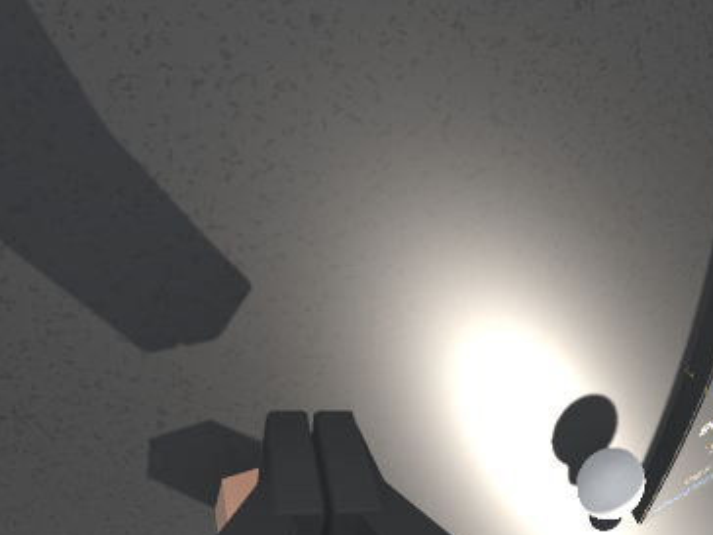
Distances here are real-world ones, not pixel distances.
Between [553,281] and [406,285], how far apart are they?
0.037 m

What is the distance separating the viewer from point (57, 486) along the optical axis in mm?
114

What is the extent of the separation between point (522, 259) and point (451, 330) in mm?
21

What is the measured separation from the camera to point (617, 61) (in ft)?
0.304

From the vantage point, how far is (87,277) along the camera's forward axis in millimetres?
86

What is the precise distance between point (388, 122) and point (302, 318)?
0.133 ft

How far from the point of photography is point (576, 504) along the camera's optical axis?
19.9cm

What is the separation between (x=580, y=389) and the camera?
0.148 m

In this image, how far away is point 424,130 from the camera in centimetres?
9.0

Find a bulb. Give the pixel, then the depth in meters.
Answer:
[610,486], 0.157 meters

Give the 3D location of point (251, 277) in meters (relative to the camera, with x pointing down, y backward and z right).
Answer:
(0.002, -0.096, -0.019)

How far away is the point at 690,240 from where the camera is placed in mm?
127

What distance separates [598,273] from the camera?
12.2cm

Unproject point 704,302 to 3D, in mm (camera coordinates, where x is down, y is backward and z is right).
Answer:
(10, -146, 107)
